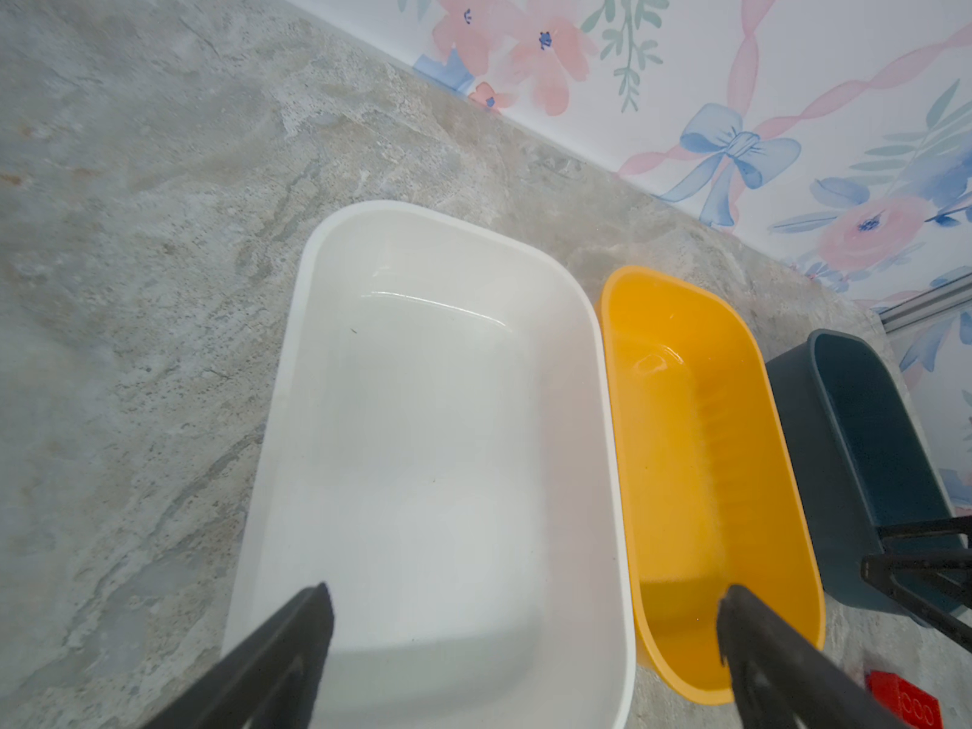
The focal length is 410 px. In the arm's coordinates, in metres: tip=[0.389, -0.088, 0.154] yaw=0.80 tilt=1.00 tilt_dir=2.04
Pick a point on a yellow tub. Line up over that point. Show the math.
Yellow tub: at (713, 517)
Spot straight below the gripper: (393, 598)
Error right in the picture ~ 0.245 m
Error up in the picture ~ 0.050 m
Picture right, in the arm's axes = (cos(yaw), sin(yaw)) = (cos(0.80), sin(0.80)) = (0.697, 0.717)
Picture up, in the arm's axes = (-sin(yaw), cos(yaw)) = (-0.717, 0.697)
Move = error right * picture right + error up * picture up = 0.245 * (0.697, 0.717) + 0.050 * (-0.717, 0.697) = (0.135, 0.211) m
New position = tip + move = (0.389, -0.088) + (0.135, 0.211) = (0.524, 0.123) m
Length of the move = sqrt(0.135**2 + 0.211**2) = 0.250 m
Lined up before moving (within 0.02 m)? 0.250 >= 0.02, so no
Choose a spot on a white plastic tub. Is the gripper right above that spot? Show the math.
White plastic tub: at (438, 479)
Spot straight below the gripper: (393, 598)
Error right in the picture ~ 0.018 m
Error up in the picture ~ 0.056 m
Picture right, in the arm's axes = (cos(yaw), sin(yaw)) = (cos(0.80), sin(0.80)) = (0.697, 0.717)
Picture up, in the arm's axes = (-sin(yaw), cos(yaw)) = (-0.717, 0.697)
Move = error right * picture right + error up * picture up = 0.018 * (0.697, 0.717) + 0.056 * (-0.717, 0.697) = (-0.028, 0.052) m
New position = tip + move = (0.389, -0.088) + (-0.028, 0.052) = (0.361, -0.036) m
Length of the move = sqrt((-0.028)**2 + 0.052**2) = 0.059 m
Lined up (within 0.02 m)? 0.059 >= 0.02, so no
